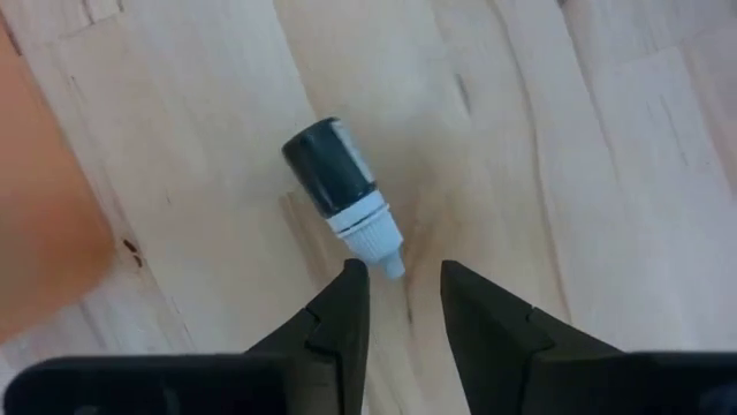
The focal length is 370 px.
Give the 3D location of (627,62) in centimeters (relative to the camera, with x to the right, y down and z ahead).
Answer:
(7.8, -4.5, 11.2)

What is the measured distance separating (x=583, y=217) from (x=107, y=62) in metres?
0.158

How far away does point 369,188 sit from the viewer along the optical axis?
0.100 metres

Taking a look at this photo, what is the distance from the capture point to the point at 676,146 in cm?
11.3

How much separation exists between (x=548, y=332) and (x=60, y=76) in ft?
0.508

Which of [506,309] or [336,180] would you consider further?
[336,180]

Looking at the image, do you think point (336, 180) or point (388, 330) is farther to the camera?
point (388, 330)

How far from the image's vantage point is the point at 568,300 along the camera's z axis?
0.393ft

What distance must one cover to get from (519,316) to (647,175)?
7.9cm

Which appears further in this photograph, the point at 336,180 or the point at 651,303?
the point at 651,303

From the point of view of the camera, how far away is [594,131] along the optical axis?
0.374ft

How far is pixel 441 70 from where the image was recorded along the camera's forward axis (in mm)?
114

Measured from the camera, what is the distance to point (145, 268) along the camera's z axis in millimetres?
124

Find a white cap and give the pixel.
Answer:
(371, 231)

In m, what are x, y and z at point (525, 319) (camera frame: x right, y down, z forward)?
(0.029, 0.020, 0.069)

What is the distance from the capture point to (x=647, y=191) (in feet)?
0.378

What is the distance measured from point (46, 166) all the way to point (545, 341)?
0.497 feet

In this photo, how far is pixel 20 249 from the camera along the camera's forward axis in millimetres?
124
